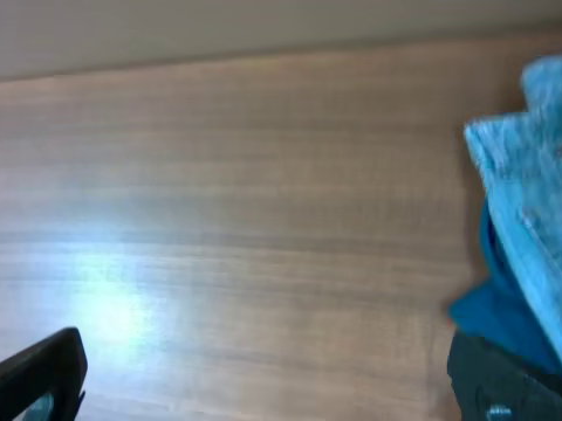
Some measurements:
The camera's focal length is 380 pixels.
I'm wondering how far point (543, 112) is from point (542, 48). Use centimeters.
Just about 10.9 centimeters.
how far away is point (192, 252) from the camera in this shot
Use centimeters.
I'd estimate 37.3 centimeters.
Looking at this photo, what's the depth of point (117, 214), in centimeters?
It's 40.5 centimeters away.
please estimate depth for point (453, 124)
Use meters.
Close to 0.368 meters.
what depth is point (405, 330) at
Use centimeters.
Its depth is about 31.2 centimeters.
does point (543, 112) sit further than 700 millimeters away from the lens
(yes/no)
no
